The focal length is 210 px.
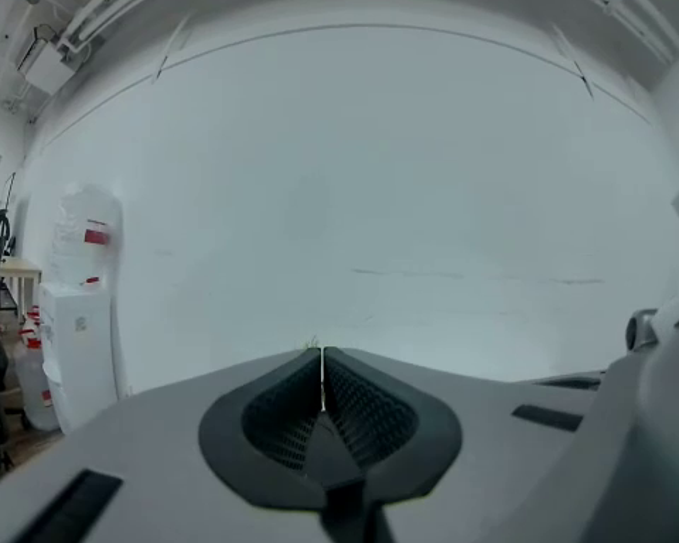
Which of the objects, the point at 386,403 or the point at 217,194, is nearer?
the point at 386,403

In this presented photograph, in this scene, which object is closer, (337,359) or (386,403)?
(386,403)

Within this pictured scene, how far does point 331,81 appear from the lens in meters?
0.60

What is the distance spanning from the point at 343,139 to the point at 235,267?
530 millimetres

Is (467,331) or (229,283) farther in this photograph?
(229,283)

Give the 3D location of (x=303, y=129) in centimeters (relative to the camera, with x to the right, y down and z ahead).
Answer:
(-11.4, -46.7, 60.5)

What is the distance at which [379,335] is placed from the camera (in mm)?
586

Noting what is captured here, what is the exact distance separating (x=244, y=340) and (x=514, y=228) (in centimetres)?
89.4

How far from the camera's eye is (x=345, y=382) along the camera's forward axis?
0.305 ft

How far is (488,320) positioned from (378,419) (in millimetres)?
643

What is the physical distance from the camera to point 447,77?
559 millimetres

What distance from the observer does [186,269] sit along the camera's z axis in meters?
0.64

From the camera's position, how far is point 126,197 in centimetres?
68.5

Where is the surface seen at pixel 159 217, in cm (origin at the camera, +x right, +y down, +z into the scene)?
(-70.9, -20.1, 66.0)

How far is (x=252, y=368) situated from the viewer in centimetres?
61.7

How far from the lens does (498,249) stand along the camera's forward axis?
0.56 metres

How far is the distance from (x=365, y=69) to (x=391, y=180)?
18.50 inches
